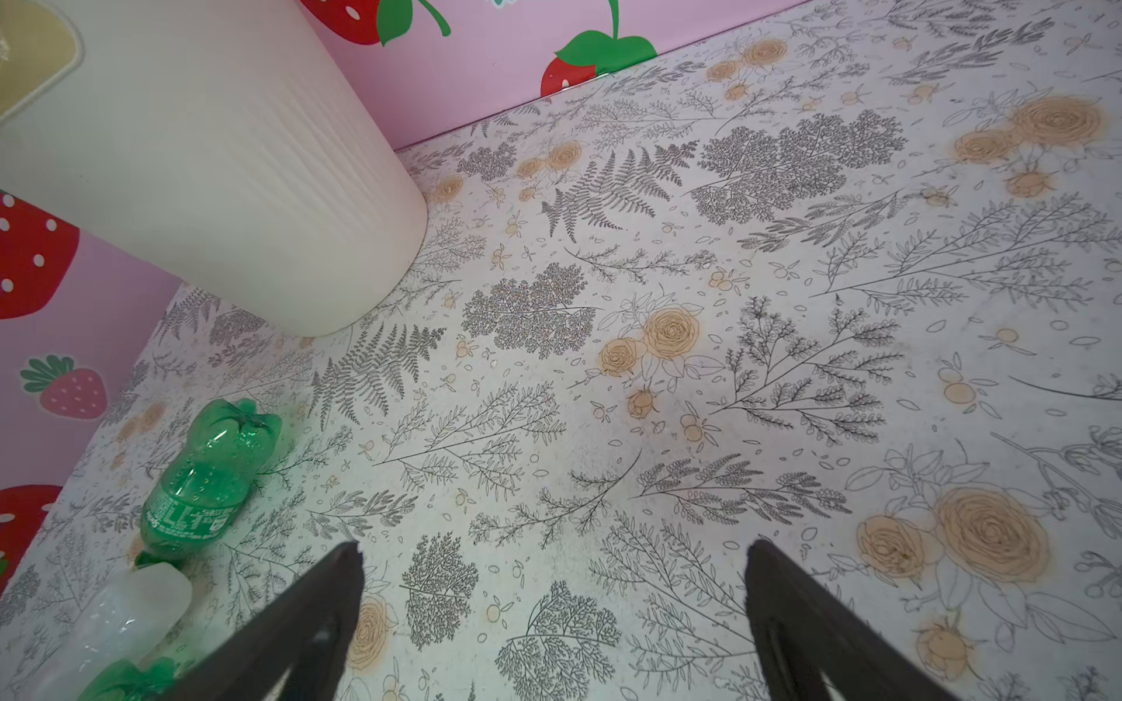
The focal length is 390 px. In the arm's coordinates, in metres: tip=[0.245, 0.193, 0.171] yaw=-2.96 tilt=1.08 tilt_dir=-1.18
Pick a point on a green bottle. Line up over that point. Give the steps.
Green bottle: at (196, 500)
Where the gripper would land: (653, 590)
Offset right in the picture ~ -0.344 m
Offset up in the picture ~ 0.064 m
Picture right, in the arm's axes = (cos(yaw), sin(yaw)) = (cos(-2.96), sin(-2.96)) = (-0.984, -0.181)
Picture up, in the arm's axes = (-sin(yaw), cos(yaw)) = (0.181, -0.984)
Move = offset right * picture right + offset up * picture up = -0.344 * (-0.984, -0.181) + 0.064 * (0.181, -0.984) = (0.350, -0.001) m
New position = tip + move = (0.245, 0.193) + (0.350, -0.001) = (0.595, 0.192) m
Length of the move = sqrt(0.350**2 + (-0.001)**2) = 0.350 m
Lined up before moving (within 0.02 m)? 0.350 >= 0.02, so no
